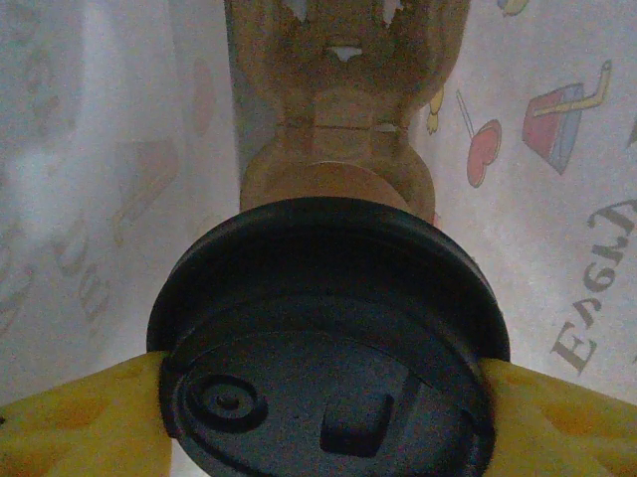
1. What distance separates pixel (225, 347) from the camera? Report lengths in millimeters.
Roughly 73 mm.
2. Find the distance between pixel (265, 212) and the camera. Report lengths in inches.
Looks like 3.2 in.
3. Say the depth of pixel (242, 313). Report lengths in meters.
That's 0.070 m.
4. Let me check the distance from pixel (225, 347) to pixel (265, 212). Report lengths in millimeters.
Estimated: 28 mm.
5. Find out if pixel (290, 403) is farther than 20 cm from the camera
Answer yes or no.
No
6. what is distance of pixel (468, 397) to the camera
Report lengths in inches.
2.9 in.
